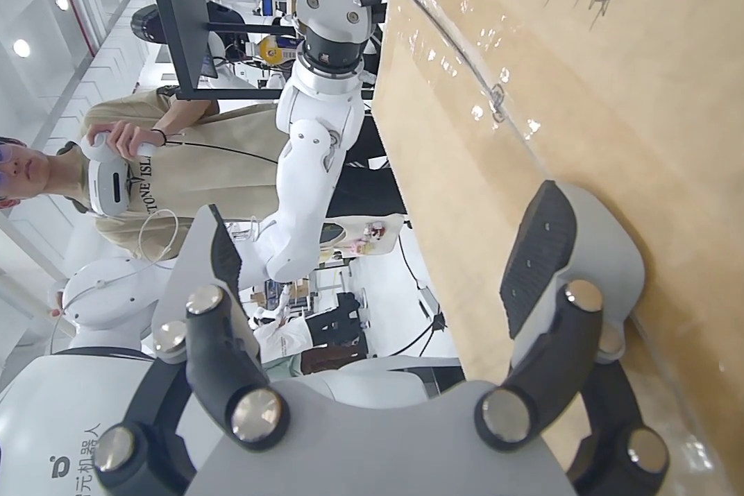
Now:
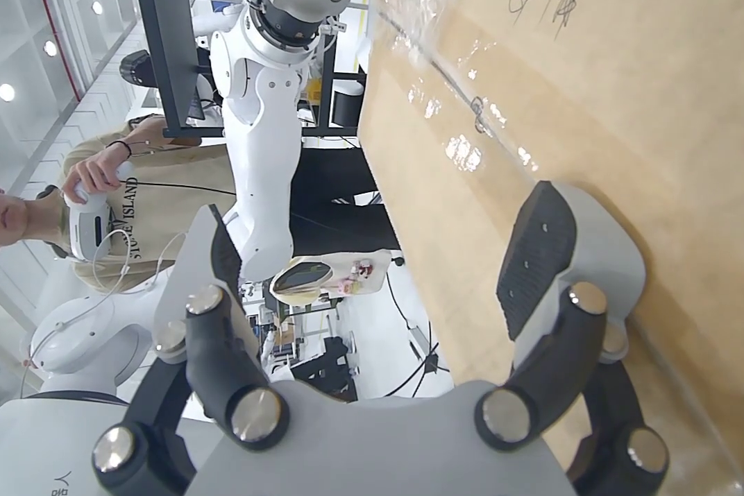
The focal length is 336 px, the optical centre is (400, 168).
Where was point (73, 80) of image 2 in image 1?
[87, 34]
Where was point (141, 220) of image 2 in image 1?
[158, 178]
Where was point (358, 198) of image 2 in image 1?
[372, 162]
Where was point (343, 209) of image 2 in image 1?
[358, 173]
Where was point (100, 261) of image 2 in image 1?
[120, 216]
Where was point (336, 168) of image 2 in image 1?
hidden
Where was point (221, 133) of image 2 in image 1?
[236, 95]
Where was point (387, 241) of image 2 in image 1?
[400, 205]
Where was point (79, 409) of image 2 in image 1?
[106, 364]
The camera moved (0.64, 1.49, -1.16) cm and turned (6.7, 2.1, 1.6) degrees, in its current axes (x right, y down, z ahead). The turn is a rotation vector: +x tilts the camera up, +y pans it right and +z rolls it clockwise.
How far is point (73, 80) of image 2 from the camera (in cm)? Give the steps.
Match in image 1: (87, 34)
Lens distortion: too large to triangulate
Depth ≈ 378.4 cm
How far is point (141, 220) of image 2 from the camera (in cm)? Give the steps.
Match in image 1: (158, 178)
Lens distortion: small
With the camera's turn undone = (158, 178) rotated by (-6.7, -2.1, -1.6) degrees = (137, 226)
Parallax in y = 226 - 220 = 6 px, too small to triangulate
Depth ≈ 81.7 cm
